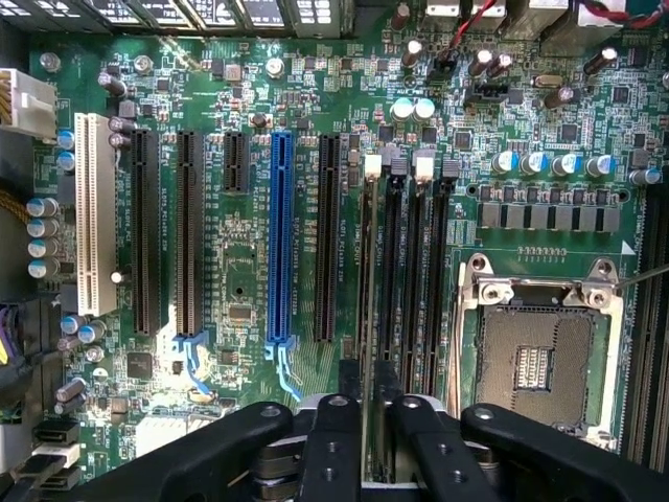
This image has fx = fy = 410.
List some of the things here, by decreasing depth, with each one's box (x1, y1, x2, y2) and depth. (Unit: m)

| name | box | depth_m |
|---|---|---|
| white plastic power connector | [136, 415, 213, 457] | 0.189 |
| green computer motherboard | [31, 17, 669, 479] | 0.177 |
| white plastic power connector | [0, 68, 56, 140] | 0.164 |

